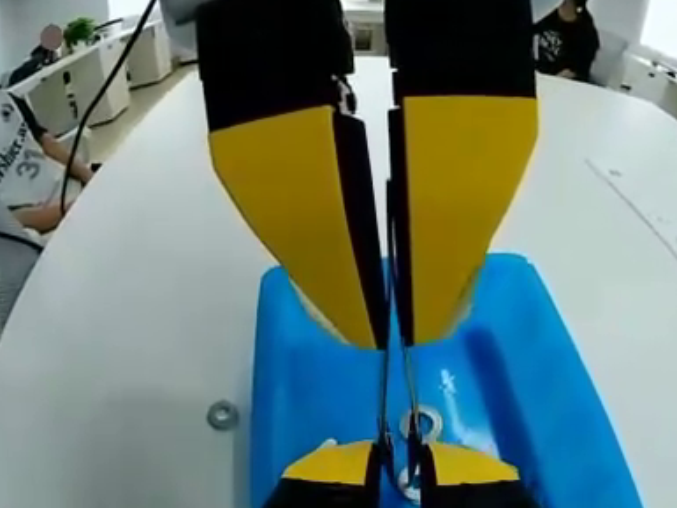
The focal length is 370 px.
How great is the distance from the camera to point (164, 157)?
0.370 meters

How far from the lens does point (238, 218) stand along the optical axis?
276 mm

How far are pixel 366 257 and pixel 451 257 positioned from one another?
0.014 meters

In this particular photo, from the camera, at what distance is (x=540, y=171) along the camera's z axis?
12.92 inches

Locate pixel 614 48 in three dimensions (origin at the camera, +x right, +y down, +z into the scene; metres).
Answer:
(1.463, -1.211, 1.413)

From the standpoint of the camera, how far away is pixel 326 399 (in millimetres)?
163

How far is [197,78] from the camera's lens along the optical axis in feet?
2.058

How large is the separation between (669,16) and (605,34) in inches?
128.76

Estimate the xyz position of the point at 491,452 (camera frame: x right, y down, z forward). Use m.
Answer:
(0.065, 0.088, 0.137)

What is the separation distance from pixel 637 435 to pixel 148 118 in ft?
2.099

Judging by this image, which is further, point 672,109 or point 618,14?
point 618,14

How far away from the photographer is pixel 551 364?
12.8 cm

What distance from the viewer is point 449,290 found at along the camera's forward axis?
2.45 inches

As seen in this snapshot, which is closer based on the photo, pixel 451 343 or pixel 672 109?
pixel 451 343

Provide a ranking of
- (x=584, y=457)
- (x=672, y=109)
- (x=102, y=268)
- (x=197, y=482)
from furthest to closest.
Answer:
(x=672, y=109), (x=102, y=268), (x=197, y=482), (x=584, y=457)

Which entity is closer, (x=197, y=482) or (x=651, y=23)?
(x=197, y=482)

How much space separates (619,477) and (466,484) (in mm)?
64

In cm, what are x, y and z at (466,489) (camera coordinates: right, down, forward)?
(2.8, 5.5, 6.9)

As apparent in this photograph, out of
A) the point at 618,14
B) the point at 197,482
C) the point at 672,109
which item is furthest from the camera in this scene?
the point at 618,14

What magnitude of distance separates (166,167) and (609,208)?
442 millimetres

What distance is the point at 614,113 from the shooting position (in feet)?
1.745

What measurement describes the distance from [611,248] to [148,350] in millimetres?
336

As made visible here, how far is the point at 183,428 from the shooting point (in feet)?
0.509
